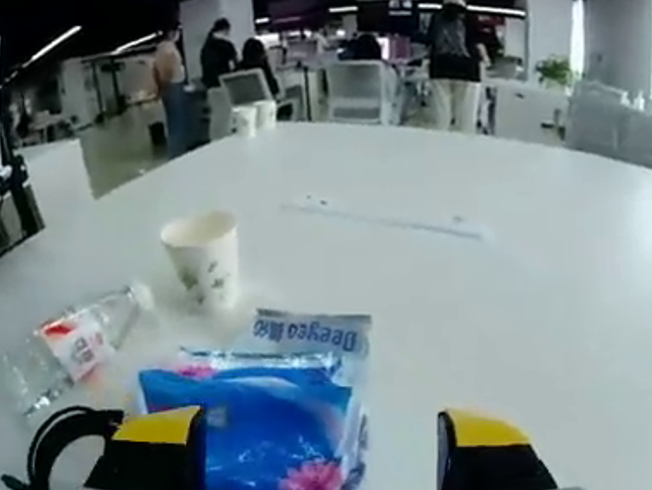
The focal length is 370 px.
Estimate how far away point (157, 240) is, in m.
0.486
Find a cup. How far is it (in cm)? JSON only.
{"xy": [206, 261], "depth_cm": 30.4}
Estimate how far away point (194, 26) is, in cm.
482.5
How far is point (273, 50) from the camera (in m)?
3.229
